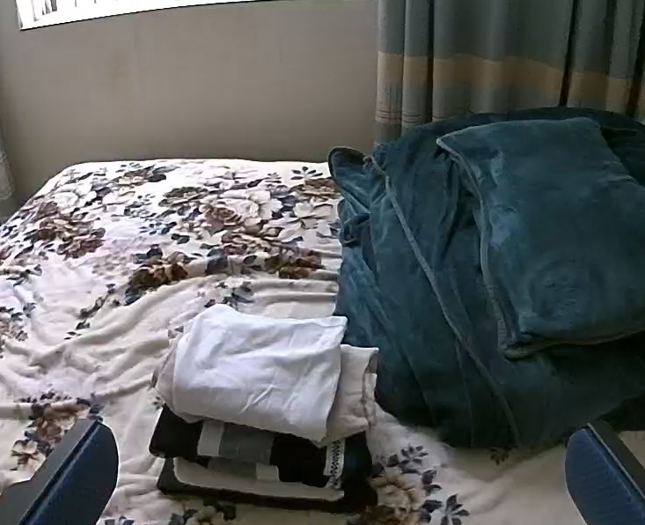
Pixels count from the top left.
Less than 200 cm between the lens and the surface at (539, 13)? Yes
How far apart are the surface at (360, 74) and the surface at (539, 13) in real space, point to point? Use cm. 62.7 cm
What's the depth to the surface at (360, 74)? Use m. 1.729 m
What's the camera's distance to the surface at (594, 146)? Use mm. 1085 mm
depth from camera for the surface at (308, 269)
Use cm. 120.0 cm
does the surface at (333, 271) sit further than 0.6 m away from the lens Yes
